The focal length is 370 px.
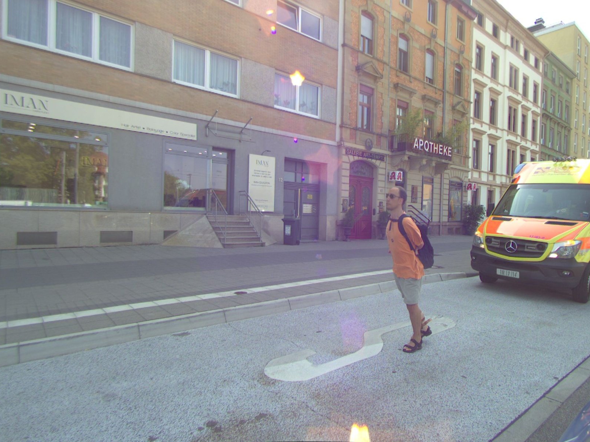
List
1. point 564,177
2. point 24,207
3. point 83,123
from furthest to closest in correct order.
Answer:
point 83,123 → point 24,207 → point 564,177

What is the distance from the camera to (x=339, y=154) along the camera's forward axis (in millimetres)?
17606

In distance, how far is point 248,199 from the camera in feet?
46.3

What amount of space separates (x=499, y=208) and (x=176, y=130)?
10279mm

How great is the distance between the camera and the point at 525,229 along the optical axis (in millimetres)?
6481

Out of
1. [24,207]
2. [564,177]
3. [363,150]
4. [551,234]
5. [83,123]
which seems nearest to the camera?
[551,234]

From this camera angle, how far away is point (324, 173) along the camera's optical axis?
17.5m

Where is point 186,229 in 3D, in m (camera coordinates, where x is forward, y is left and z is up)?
(12.77, 3.75, -0.29)

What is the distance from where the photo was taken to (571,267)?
5.96 meters

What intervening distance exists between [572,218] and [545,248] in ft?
2.93

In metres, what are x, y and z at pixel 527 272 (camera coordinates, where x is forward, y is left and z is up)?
(6.24, -4.05, -0.86)

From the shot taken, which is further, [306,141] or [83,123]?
[306,141]

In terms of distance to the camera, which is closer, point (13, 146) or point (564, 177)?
point (564, 177)

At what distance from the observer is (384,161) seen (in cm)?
1942

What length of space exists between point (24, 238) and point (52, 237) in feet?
2.09

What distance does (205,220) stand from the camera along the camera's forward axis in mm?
13043

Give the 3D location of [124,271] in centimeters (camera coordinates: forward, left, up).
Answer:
(749, 342, -97)

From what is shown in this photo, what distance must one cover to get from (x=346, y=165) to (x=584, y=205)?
11.6m

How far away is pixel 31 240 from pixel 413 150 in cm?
1816

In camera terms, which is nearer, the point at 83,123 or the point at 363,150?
the point at 83,123

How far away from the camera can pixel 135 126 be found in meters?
12.0

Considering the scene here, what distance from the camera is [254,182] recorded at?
14.7 metres

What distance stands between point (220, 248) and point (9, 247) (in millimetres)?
5531
